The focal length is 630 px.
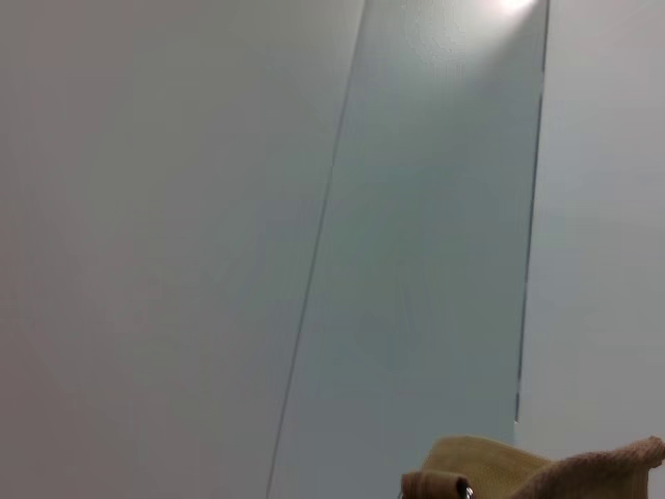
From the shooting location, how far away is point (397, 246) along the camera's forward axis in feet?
2.317

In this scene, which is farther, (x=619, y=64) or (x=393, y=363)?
(x=619, y=64)

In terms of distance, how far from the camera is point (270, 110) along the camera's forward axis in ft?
1.949

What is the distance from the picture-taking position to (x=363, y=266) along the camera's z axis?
0.665 metres

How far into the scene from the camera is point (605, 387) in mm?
820

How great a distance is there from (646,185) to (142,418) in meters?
0.719

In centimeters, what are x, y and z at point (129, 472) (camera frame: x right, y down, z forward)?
(-14.6, 16.4, 47.6)

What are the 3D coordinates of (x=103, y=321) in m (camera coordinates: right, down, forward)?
(-0.164, 0.051, 0.470)

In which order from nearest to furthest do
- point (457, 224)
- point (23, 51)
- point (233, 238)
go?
point (23, 51) → point (233, 238) → point (457, 224)

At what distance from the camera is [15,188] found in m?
0.432

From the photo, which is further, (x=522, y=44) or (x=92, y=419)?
(x=522, y=44)

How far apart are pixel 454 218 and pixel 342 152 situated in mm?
200

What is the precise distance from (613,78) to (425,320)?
48.7cm

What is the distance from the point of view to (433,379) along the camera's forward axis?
72.0 centimetres

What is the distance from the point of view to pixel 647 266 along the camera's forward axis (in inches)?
32.79

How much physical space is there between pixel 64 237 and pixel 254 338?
0.186 metres

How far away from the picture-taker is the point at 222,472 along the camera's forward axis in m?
0.530

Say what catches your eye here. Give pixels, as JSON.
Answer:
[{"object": "bag", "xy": [520, 471]}]
